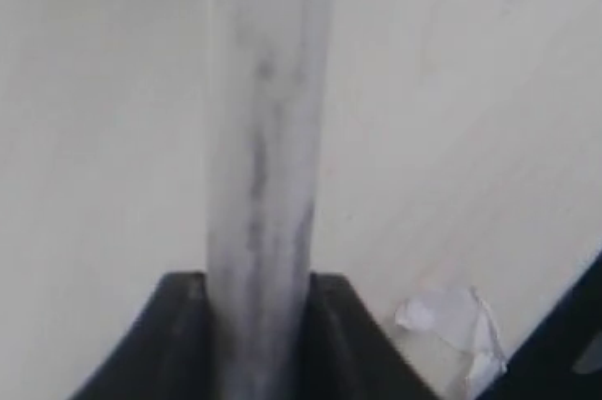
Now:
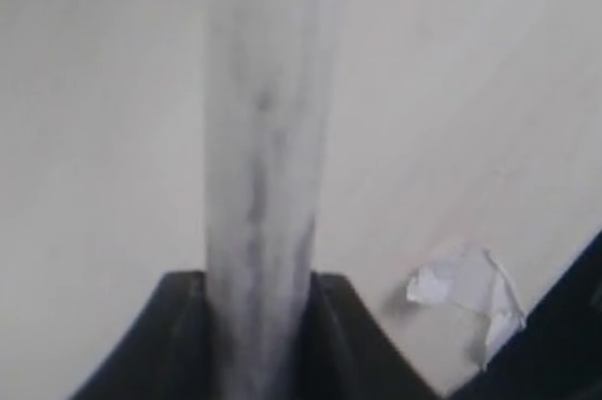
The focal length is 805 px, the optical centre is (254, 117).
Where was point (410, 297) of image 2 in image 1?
[400, 321]
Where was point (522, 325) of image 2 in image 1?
[503, 369]
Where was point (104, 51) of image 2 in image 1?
[148, 61]
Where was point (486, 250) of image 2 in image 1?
[471, 285]
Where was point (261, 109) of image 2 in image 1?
moved
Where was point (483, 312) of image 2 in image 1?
[466, 349]
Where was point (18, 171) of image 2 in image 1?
[59, 164]
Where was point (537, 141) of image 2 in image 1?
[521, 183]
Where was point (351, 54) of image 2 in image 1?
[361, 85]
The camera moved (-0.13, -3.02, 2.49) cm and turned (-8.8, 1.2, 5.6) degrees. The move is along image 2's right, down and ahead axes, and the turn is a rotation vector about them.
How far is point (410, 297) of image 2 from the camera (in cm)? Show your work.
Same point in image 1: (400, 321)
Lens distortion: small
Corrected for the turn = (400, 321) rotated by (8.8, -1.2, -5.6) degrees = (392, 179)
Parallax in y = 179 - 297 = -118 px
Pixels from centre = 179 - 117 = 62 px
Depth = (focal length · move down - pixels from centre · move ahead) / parallax = (805 · (-3.02) - 62 · 2.49) / (-118) = (-2431.1 - 154.38) / (-118) = -2585.48 / (-118) = 21.9 cm
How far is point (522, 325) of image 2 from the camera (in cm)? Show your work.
Same point in image 1: (503, 369)
Lens distortion: small
Corrected for the turn = (503, 369) rotated by (8.8, -1.2, -5.6) degrees = (493, 214)
Parallax in y = 214 - 325 = -111 px
Pixels from centre = 214 - 117 = 97 px
Depth = (focal length · move down - pixels from centre · move ahead) / parallax = (805 · (-3.02) - 97 · 2.49) / (-111) = (-2431.1 - 241.53) / (-111) = -2672.63 / (-111) = 24.1 cm
